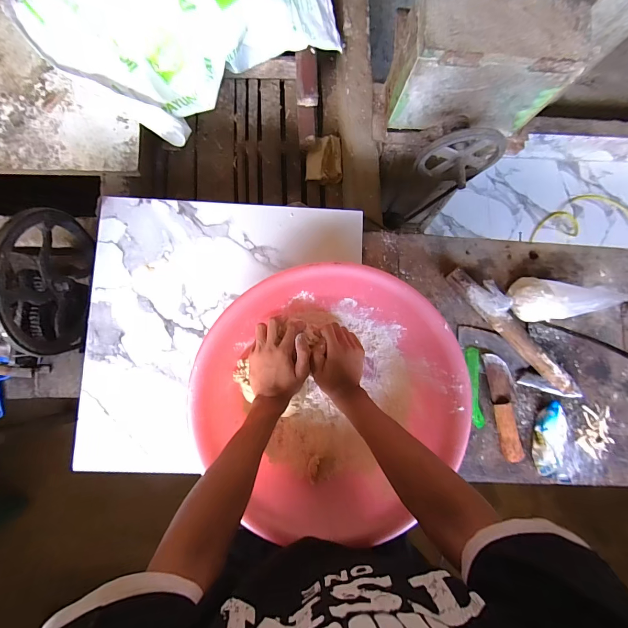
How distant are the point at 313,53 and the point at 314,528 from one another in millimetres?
1037

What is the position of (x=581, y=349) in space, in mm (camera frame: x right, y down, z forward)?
(541, 72, 664)

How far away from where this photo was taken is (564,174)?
167.7 centimetres

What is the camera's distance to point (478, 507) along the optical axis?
1.113 ft

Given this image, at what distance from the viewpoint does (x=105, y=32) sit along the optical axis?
0.768m

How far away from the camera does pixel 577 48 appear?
64.7 centimetres

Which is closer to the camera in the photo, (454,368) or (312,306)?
(454,368)

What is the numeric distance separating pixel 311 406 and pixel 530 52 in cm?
80.9

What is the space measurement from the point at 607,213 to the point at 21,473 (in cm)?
302.4

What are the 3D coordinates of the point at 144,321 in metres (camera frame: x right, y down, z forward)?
(-0.309, 0.014, 0.597)

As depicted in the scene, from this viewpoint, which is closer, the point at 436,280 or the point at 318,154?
the point at 436,280

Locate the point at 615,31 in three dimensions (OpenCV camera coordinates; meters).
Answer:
(1.130, -1.059, 1.226)

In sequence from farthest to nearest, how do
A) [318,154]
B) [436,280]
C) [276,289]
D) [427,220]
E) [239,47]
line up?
[427,220] > [318,154] > [239,47] > [436,280] > [276,289]

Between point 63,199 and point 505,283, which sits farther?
point 63,199

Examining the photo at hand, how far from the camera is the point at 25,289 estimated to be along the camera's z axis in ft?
1.890

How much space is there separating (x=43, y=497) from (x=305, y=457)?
1651 millimetres

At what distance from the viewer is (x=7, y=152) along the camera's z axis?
0.831 meters

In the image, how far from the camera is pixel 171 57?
788mm

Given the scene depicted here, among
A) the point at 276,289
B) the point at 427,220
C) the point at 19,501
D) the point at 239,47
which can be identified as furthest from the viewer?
the point at 19,501

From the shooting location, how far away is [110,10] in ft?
2.452

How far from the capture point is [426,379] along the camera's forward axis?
1.820 ft

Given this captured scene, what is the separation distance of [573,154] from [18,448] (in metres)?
2.913

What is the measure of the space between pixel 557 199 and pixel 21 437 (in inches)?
107.04
